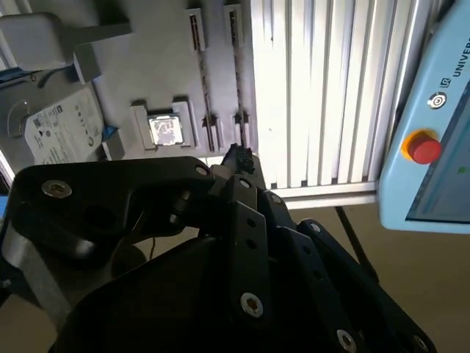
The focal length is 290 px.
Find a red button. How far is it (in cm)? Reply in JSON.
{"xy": [423, 147], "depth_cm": 29.9}
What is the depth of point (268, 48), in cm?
29.9
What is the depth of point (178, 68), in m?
0.301
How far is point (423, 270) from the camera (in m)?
1.521
